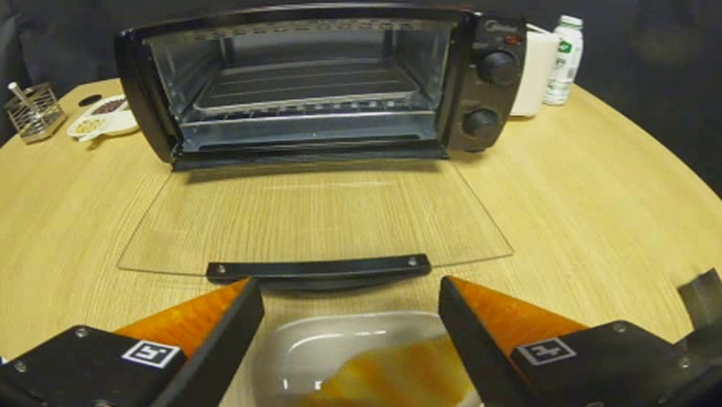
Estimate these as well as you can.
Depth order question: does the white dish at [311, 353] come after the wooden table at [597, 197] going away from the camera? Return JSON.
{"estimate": false}

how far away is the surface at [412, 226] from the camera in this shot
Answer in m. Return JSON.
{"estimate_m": 0.316}

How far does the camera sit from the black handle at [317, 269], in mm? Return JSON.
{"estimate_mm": 215}

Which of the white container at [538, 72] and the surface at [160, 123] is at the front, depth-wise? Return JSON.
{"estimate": "surface at [160, 123]"}

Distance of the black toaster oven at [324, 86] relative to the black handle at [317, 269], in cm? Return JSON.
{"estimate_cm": 26.4}

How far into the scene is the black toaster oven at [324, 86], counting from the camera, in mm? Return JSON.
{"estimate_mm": 382}

